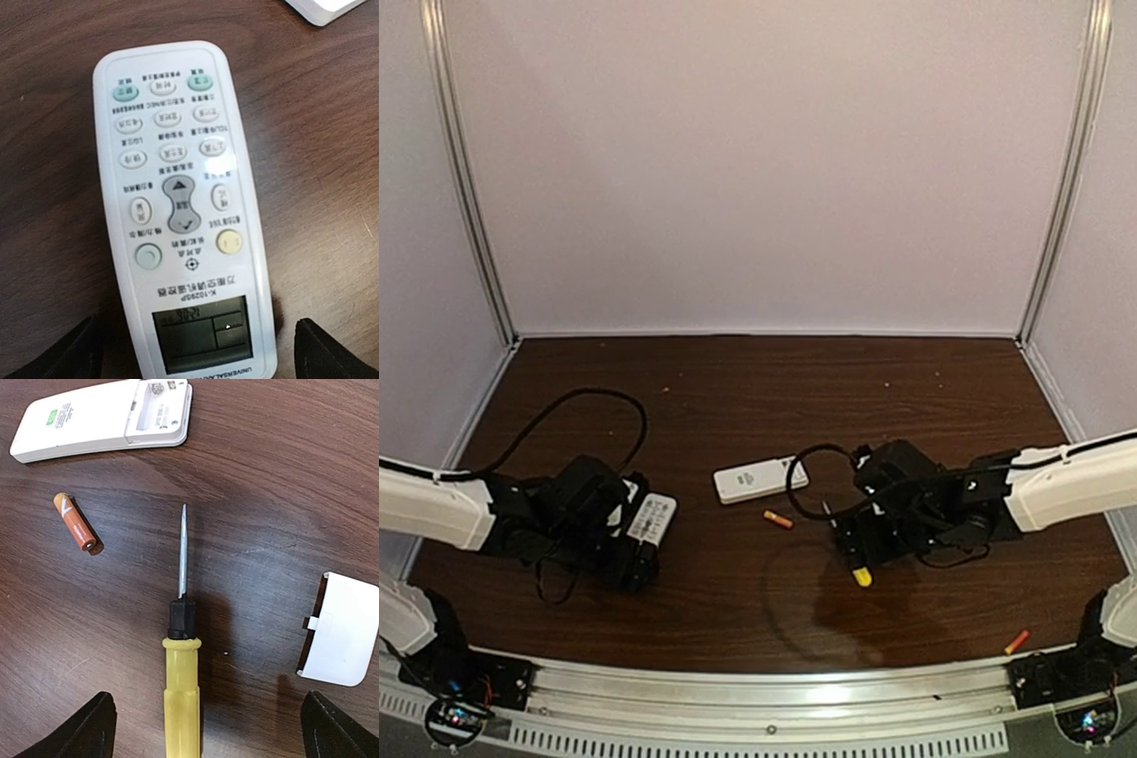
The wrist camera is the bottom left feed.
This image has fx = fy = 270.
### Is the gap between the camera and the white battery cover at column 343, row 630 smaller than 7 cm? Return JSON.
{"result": false}

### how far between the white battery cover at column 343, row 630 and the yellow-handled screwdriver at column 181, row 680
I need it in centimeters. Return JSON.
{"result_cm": 8.3}

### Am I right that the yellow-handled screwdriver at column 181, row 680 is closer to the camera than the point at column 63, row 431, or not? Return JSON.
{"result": true}

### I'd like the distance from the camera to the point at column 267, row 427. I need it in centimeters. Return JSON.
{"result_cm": 14.8}

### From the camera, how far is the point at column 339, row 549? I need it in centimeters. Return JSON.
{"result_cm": 13.1}

